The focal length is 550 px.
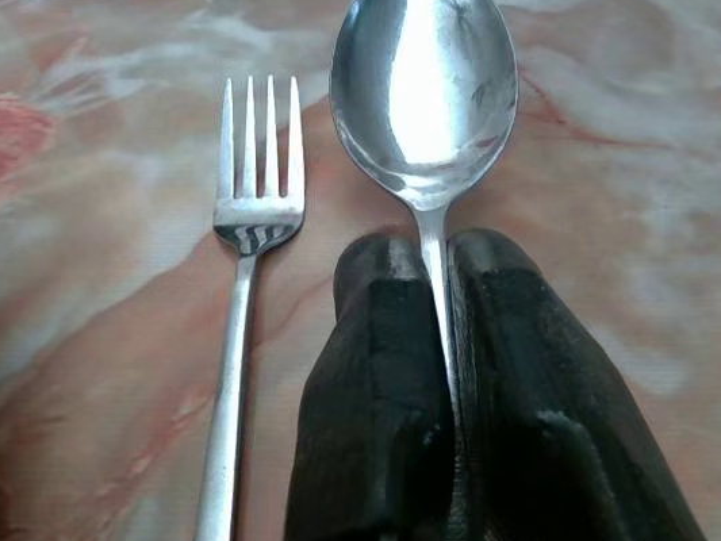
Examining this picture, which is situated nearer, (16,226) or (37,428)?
(37,428)

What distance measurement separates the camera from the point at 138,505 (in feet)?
0.338

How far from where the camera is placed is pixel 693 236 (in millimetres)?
142

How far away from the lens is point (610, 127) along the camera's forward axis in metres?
0.170

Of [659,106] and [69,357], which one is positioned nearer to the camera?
[69,357]

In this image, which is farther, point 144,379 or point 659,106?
point 659,106

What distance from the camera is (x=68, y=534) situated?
101 millimetres

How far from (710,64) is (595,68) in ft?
0.136

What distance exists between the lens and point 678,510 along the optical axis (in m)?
0.060

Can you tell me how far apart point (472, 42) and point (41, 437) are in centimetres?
12.3

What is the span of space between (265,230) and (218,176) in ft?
0.093

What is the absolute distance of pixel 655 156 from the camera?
162 mm

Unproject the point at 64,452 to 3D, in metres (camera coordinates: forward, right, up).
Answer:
(0.110, -0.060, -0.037)

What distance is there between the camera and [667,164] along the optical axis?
0.159 meters

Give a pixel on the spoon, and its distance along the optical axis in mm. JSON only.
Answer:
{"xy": [425, 80], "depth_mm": 119}

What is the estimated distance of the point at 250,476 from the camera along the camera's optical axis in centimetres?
10.5

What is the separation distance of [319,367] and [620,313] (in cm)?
8.3

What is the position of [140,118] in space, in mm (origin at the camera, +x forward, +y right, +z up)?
(179, -73, 50)
